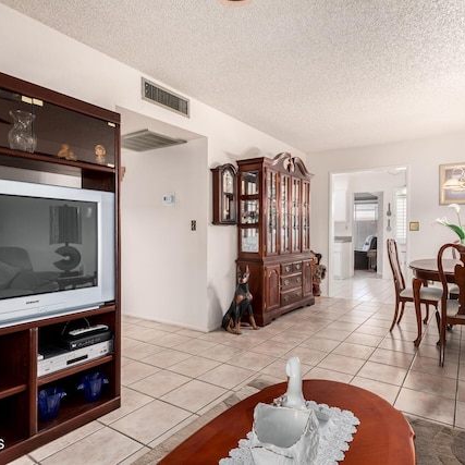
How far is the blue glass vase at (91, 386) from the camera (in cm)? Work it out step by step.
Edges: (83, 397), (107, 378)
True span: about 19.3 cm
Span in pixels = sqrt((107 - 83)^2 + (397 - 378)^2) = 31 px
Focal length: about 340 px
Depth = focal length * true span / span in pixels = 340 * 19.3 / 31 = 211.7 cm
